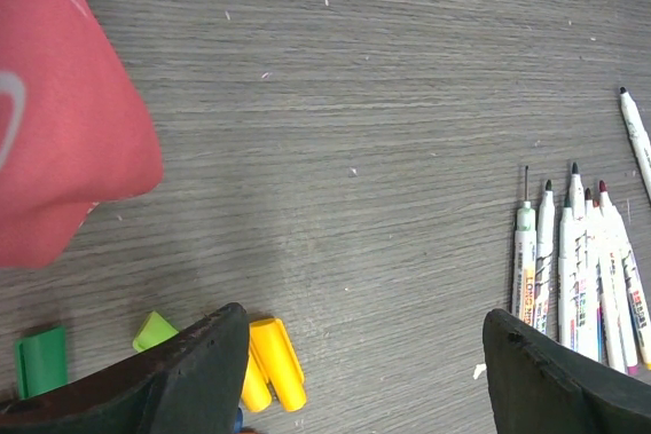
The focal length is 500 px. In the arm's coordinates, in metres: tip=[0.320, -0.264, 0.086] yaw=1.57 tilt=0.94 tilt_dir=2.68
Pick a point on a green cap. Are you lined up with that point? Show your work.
Green cap: pixel (39, 365)
Spot straight below the gripper: (280, 293)
Offset right in the image ≈ -0.085 m
Offset up in the image ≈ -0.017 m
Image right, in the arm's axes = (cos(yaw), sin(yaw)) = (cos(1.57), sin(1.57)) = (0.001, 1.000)
Image up, in the arm's axes = (-sin(yaw), cos(yaw)) = (-1.000, 0.001)
Move = offset right × image right + offset up × image up = -0.085 × (0.001, 1.000) + (-0.017) × (-1.000, 0.001) = (0.017, -0.085) m
Goal = tip + move = (0.320, -0.264) + (0.017, -0.085) = (0.337, -0.349) m
Distance to move = √(0.017² + (-0.085)²) = 0.087 m
Lined up (within 0.02 m)? 0.087 ≥ 0.02, so no
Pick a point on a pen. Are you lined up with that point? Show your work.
Pen: pixel (630, 112)
Spot straight below the gripper: (280, 293)
Offset right in the image ≈ 0.222 m
Offset up in the image ≈ 0.100 m
Image right, in the arm's axes = (cos(yaw), sin(yaw)) = (cos(1.57), sin(1.57)) = (0.001, 1.000)
Image up, in the arm's axes = (-sin(yaw), cos(yaw)) = (-1.000, 0.001)
Move = offset right × image right + offset up × image up = 0.222 × (0.001, 1.000) + 0.100 × (-1.000, 0.001) = (-0.100, 0.222) m
Goal = tip + move = (0.320, -0.264) + (-0.100, 0.222) = (0.220, -0.042) m
Distance to move = √((-0.100)² + 0.222²) = 0.243 m
Lined up (within 0.02 m)? 0.243 ≥ 0.02, so no
